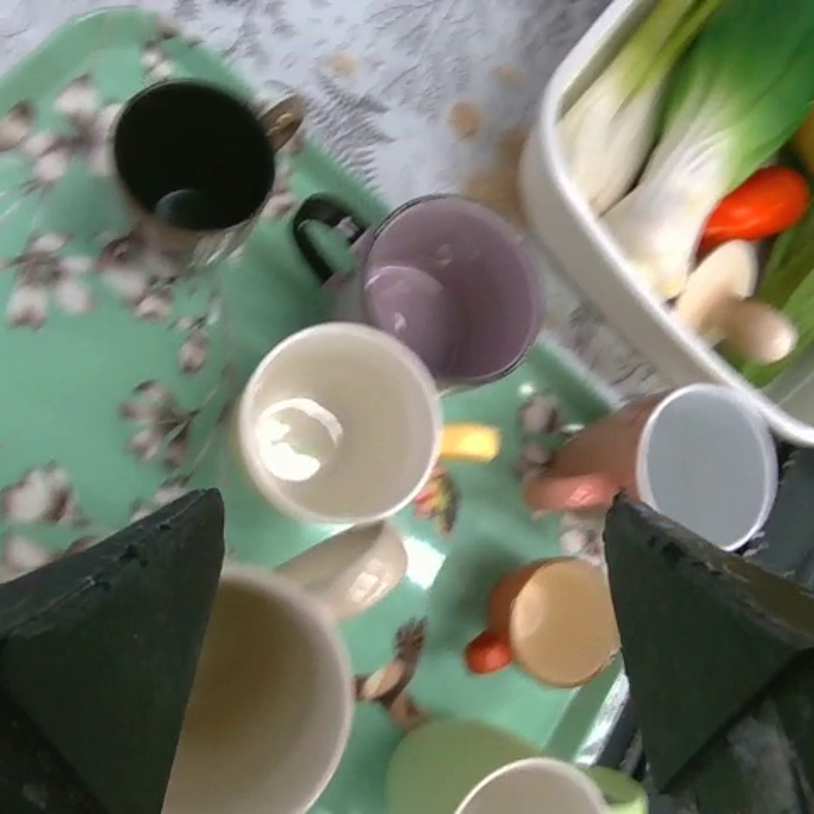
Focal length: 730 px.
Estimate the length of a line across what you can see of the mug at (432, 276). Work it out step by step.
Real size ≈ 12.2 cm
Opposite edges: (308, 198), (533, 339)
Apparent size = √((533 - 308)² + (339 - 198)²) = 266 px
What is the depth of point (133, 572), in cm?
10.3
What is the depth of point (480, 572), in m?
0.416
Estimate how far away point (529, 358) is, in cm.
44.4
